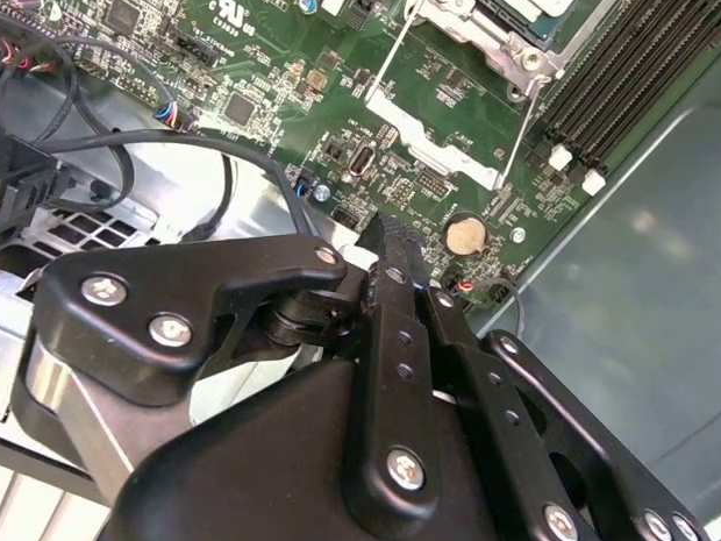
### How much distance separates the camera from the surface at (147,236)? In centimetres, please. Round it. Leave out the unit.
24

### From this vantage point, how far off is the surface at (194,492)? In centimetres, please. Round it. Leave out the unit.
5

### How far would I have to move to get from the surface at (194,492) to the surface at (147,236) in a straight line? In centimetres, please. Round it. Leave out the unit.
21

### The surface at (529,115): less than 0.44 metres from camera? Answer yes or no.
Yes

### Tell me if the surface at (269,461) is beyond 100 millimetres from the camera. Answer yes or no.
No

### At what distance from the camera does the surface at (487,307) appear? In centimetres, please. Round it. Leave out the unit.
25

